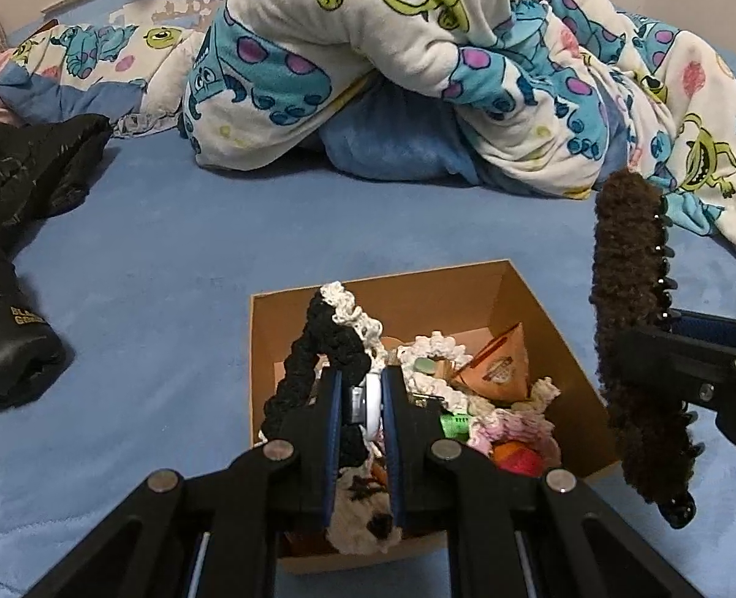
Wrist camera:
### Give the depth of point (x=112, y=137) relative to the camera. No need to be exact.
73 centimeters

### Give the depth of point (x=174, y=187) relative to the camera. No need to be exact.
53 centimeters

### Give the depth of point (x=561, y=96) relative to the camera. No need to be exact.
46 centimeters

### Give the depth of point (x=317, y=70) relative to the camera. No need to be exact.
40 centimeters

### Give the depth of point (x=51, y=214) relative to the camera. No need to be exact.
48 centimeters

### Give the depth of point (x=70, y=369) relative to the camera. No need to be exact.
28 centimeters

